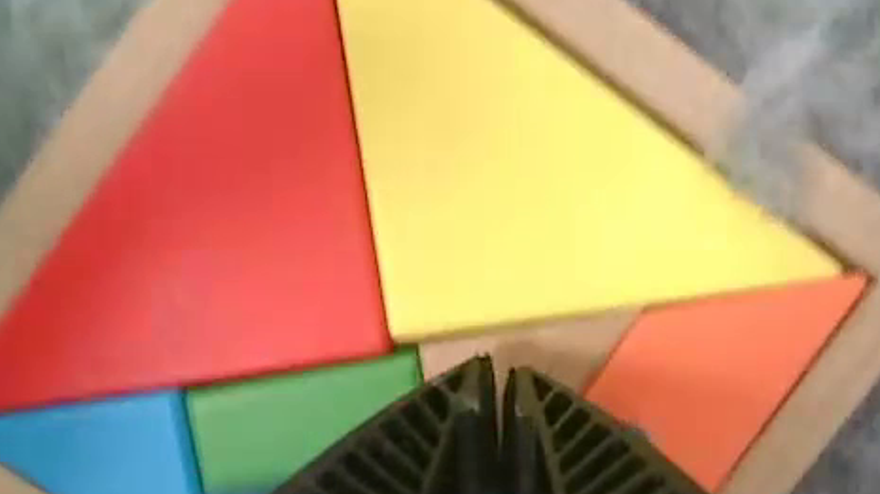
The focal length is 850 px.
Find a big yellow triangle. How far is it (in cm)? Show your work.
Pixel: (530, 197)
Endpoints: (389, 322), (586, 68)
Size in pixels = √((586 - 389)² + (322 - 68)²) = 321 px
Real size ≈ 4.7 cm
Depth = focal length × real size / size in pixels = 850 × 4.7 / 321 = 12.4 cm
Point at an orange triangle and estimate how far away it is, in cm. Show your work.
Pixel: (699, 373)
Endpoints: (679, 304), (791, 388)
Size in pixels = √((791 - 679)² + (388 - 304)²) = 140 px
Real size ≈ 2.1 cm
Depth = focal length × real size / size in pixels = 850 × 2.1 / 140 = 12.8 cm
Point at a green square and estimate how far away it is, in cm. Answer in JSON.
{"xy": [262, 428], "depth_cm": 12.6}
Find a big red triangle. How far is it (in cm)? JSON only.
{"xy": [214, 260], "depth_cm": 12.4}
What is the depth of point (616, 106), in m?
0.125
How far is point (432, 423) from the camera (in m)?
0.109
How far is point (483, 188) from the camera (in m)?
0.124
